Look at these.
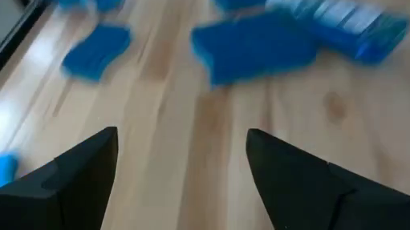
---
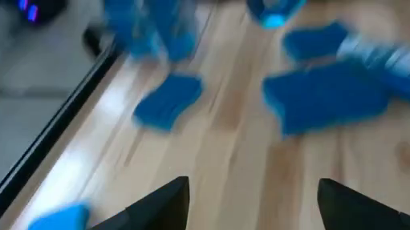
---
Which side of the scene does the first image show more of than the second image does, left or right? Right.
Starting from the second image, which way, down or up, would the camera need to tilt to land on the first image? Down.
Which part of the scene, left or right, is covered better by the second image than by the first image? Left.
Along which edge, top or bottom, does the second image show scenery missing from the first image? Top.
